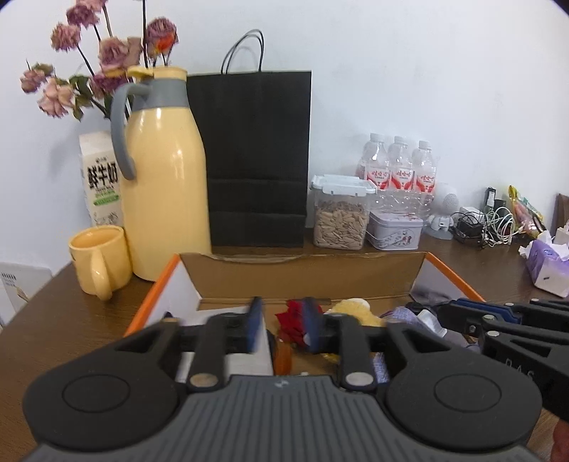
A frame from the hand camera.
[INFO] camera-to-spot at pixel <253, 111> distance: 16.7 in
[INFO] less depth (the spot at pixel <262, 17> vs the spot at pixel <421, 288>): the spot at pixel <421, 288>
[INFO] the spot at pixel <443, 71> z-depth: 18.9 in
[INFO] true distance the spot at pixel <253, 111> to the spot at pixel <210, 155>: 4.4 in
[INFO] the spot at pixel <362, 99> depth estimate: 20.2 in
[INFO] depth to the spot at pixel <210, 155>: 17.9 in
